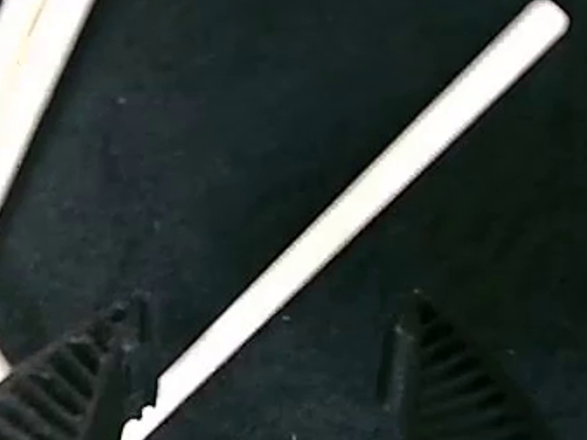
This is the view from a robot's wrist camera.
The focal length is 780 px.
Prompt: Camera distance of the spot at (350, 42)? Answer in a sentence.
Response: The spot at (350, 42) lies at roughly 0.123 metres from the camera.

Prompt: What's the distance to the single chopstick at (352, 213) from the camera position? Answer in a sentence.
Response: In camera coordinates, the single chopstick at (352, 213) has a depth of 0.132 metres.

Prompt: How far is the spot at (371, 399) beyond the spot at (423, 71) as seen from the camera? Answer in a sentence.
Response: Relative to the camera, the spot at (371, 399) is deeper than the spot at (423, 71) by 0.022 metres.

Prompt: How far away does the spot at (212, 193) sit from the point where this was shot? Answer in a sentence.
Response: From where the picture was taken, the spot at (212, 193) is about 0.131 metres away.

Prompt: What's the distance from my viewpoint to the spot at (199, 187)? Answer in a sentence.
Response: The depth of the spot at (199, 187) is 0.130 metres.

Prompt: I'm wondering how far the spot at (199, 187) is from the single chopstick at (352, 213). Answer in a sentence.
Response: The direct distance between the single chopstick at (352, 213) and the spot at (199, 187) works out to 0.026 metres.

